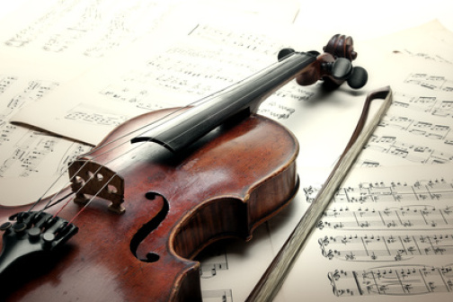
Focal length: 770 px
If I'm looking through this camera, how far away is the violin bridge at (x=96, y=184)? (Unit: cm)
49.3 cm
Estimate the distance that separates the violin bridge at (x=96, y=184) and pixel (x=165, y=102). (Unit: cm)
21.4 cm
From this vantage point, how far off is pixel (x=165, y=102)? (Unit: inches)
27.4 in
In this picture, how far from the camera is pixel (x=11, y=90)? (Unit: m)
0.708 m
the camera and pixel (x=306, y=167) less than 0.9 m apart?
Yes
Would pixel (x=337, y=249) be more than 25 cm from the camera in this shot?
Yes
